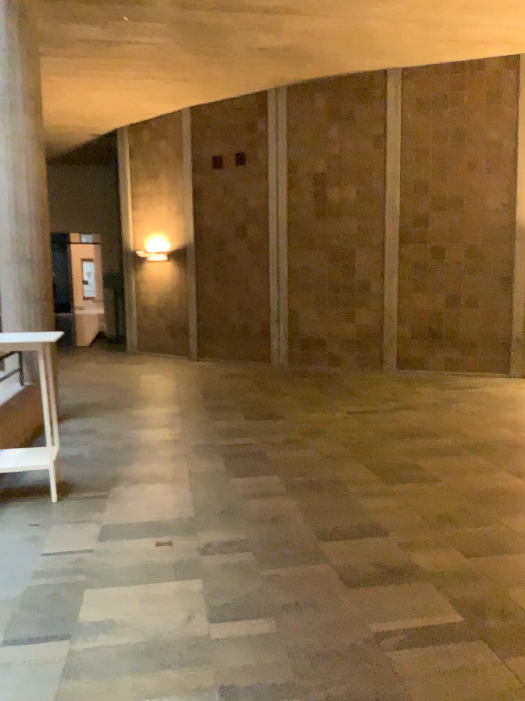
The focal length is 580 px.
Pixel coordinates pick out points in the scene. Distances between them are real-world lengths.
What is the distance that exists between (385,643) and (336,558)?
0.77 m

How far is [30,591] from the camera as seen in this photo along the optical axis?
296 centimetres

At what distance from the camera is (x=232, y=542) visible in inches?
137

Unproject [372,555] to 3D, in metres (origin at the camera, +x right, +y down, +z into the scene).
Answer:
(0.62, 1.20, 3.29)

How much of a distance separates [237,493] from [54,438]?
1.45m

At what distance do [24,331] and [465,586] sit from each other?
133 inches

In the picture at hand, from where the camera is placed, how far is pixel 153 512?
154 inches

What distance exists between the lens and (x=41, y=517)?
3.85m

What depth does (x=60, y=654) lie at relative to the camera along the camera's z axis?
2461 mm

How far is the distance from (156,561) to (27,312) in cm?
214

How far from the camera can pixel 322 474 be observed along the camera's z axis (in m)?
4.66

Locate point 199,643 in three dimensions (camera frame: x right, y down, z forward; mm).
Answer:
(-267, 1297, 2525)

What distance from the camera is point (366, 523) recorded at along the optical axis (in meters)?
3.73

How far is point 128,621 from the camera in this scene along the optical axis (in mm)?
2689

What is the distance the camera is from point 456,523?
3.71 m

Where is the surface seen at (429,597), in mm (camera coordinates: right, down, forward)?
(820, 1240, 2855)
